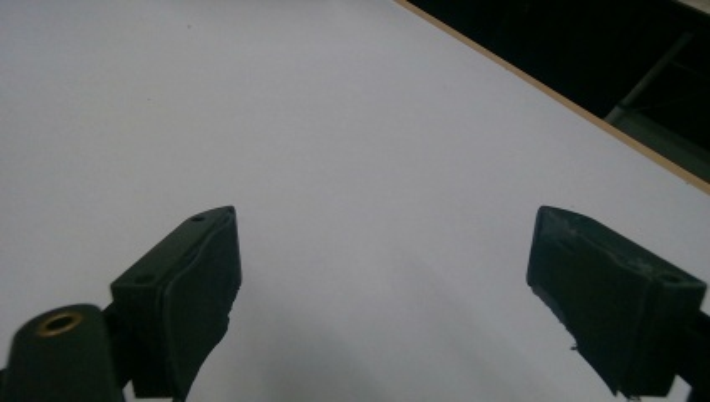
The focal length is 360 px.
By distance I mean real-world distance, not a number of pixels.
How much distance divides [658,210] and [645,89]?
1365 millimetres

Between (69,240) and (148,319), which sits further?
(69,240)

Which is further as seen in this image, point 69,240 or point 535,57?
point 535,57

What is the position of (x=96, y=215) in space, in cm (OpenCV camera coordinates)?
(-9.8, 0.5, 13.8)

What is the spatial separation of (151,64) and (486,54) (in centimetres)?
41.4

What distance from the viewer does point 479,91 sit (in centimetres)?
33.6

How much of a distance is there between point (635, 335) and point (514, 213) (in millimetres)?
160

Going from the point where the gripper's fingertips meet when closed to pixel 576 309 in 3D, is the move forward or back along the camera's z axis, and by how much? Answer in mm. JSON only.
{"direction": "back", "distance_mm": 33}

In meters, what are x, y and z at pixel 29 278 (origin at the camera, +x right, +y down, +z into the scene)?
(-0.104, 0.025, 0.116)

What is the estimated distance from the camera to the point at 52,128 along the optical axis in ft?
0.53

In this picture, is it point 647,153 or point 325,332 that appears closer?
point 325,332

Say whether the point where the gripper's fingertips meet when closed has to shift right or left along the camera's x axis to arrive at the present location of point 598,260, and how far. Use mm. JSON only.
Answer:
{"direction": "right", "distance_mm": 41}

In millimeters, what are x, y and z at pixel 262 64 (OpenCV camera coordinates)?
(-64, -97, 256)

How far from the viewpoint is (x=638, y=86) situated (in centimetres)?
128.3

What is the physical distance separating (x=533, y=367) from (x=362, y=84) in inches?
8.47

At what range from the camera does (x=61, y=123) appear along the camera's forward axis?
16.5 cm

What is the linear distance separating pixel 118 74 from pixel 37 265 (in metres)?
0.13

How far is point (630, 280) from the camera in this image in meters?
0.07

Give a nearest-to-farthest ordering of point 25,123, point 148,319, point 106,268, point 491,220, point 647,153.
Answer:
1. point 148,319
2. point 106,268
3. point 25,123
4. point 491,220
5. point 647,153

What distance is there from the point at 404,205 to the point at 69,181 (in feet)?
0.49

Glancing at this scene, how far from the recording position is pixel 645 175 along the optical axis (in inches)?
12.17

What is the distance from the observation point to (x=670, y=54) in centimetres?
119.4

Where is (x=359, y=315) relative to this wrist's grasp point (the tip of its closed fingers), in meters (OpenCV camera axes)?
(-0.007, 0.036, 0.028)

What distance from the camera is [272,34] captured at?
29.6cm

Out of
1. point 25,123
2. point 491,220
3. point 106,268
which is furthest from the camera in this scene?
point 491,220

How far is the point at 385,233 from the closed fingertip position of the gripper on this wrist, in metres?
0.06

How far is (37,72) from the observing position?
0.18 metres
